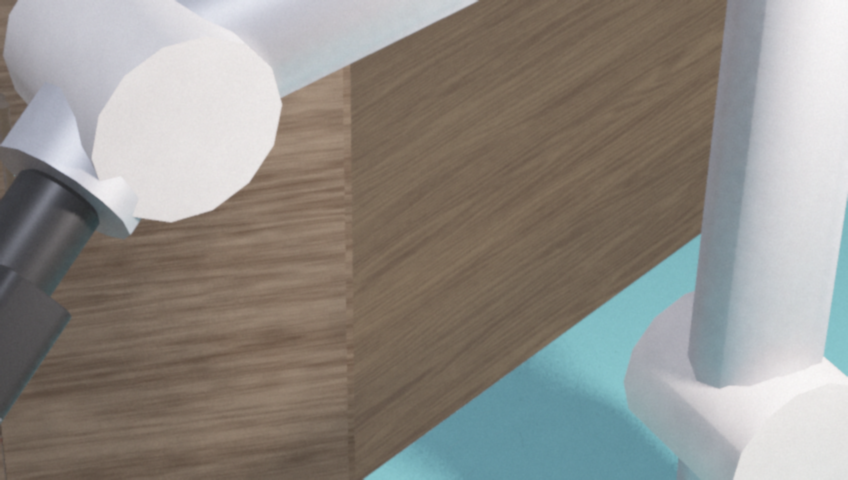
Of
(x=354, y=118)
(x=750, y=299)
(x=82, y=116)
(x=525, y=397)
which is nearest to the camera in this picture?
(x=82, y=116)

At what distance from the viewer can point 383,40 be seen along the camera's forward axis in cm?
131.6

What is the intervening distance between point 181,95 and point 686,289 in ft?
2.310

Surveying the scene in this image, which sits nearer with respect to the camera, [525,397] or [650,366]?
[650,366]

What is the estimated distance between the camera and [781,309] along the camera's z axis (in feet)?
4.805

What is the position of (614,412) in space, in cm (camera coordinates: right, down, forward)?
(12.8, 11.6, 178.7)

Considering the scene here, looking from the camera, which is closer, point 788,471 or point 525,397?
point 788,471

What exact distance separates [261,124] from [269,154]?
1.068 meters

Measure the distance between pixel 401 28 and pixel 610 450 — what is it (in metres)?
0.522

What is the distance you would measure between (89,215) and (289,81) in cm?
11.8

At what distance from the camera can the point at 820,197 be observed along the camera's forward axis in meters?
1.429

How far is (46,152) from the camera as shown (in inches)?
50.22

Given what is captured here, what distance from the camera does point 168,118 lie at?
50.38 inches

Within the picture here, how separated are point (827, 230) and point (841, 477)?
170mm

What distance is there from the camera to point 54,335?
49.47 inches

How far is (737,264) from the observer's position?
4.774 ft

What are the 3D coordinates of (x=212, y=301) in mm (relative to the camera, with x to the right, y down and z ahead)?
(-195, 57, 2452)

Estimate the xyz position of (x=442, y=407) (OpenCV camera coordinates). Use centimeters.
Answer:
(2.0, 18.0, 287.2)

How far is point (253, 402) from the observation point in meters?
2.529

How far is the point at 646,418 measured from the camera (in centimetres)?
156.1

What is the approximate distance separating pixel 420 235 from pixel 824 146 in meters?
1.744

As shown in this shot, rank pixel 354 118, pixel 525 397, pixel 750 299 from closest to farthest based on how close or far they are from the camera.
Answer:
pixel 750 299, pixel 525 397, pixel 354 118
